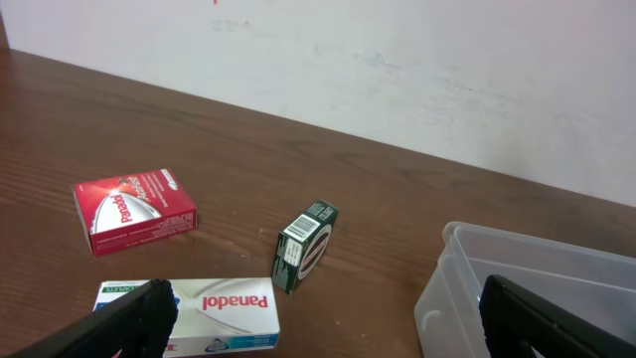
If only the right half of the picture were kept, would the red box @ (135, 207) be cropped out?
Yes
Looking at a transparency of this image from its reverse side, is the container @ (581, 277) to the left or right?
Left
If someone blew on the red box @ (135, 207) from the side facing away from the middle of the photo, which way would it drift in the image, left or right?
Right
